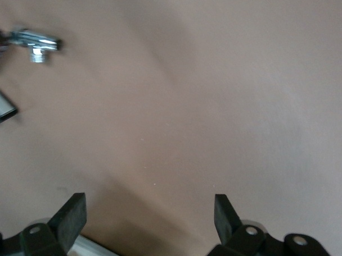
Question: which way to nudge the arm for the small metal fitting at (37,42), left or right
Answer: Left.

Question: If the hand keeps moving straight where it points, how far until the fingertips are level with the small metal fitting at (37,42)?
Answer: 121 millimeters.

